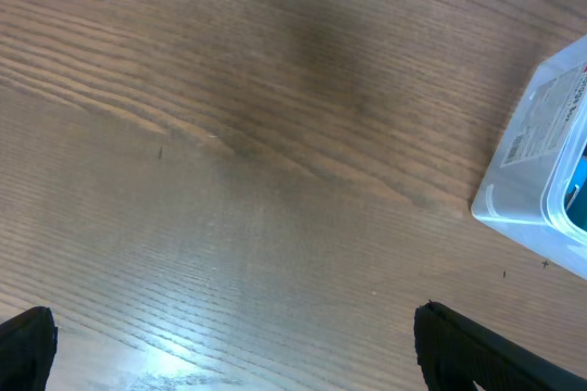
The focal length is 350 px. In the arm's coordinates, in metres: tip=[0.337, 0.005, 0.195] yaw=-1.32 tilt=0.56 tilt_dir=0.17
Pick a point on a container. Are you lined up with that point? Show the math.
Container: pixel (533, 201)
Going straight down, the gripper lands at: (233, 262)
Gap right in the image: about 0.200 m
Gap up in the image: about 0.047 m
Image right, in the arm's axes = (cos(yaw), sin(yaw)) = (cos(-1.32), sin(-1.32)) = (0.248, -0.969)
Image up, in the arm's axes = (-sin(yaw), cos(yaw)) = (0.969, 0.248)
Move = gap right * image right + gap up * image up = 0.200 * (0.248, -0.969) + 0.047 * (0.969, 0.248) = (0.095, -0.182) m
New position = tip + move = (0.337, 0.005) + (0.095, -0.182) = (0.432, -0.177) m
Length of the move = sqrt(0.095^2 + (-0.182)^2) = 0.205 m
Lined up (within 0.02 m)? 0.205 >= 0.02, so no
